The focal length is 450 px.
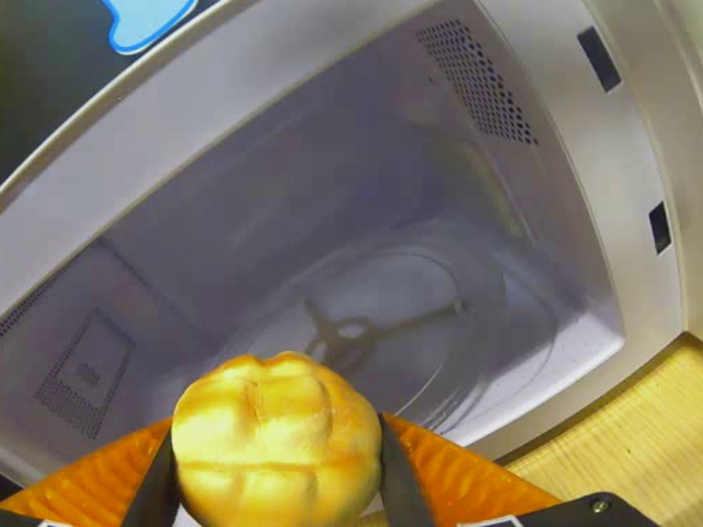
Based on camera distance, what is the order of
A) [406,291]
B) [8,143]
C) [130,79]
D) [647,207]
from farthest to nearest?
1. [8,143]
2. [406,291]
3. [647,207]
4. [130,79]

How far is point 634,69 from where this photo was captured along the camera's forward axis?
112mm

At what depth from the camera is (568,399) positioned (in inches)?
7.24

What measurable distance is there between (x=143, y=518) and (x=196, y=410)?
44mm

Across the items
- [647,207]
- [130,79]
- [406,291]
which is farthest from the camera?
[406,291]

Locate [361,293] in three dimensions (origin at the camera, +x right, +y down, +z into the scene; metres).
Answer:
(0.007, 0.025, 0.318)

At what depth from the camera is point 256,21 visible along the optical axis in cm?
9.5

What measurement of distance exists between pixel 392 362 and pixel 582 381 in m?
0.11

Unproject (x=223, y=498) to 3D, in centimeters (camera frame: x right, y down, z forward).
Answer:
(-3.1, 7.2, 10.0)

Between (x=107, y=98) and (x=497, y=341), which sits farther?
(x=497, y=341)

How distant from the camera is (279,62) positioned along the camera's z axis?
0.10 meters

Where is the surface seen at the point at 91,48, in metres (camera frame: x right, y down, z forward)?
(-0.253, -0.250, 0.348)

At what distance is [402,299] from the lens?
0.29 meters

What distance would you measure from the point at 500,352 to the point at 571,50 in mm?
162

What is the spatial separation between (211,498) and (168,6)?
452 mm

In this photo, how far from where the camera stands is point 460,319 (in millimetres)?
246

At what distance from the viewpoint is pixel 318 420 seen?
0.12 metres

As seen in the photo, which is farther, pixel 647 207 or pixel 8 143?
pixel 8 143

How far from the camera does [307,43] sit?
0.10 m

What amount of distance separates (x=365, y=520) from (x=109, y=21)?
0.52 m

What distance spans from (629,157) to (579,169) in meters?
0.02

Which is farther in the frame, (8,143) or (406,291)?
(8,143)

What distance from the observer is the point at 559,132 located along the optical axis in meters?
0.13
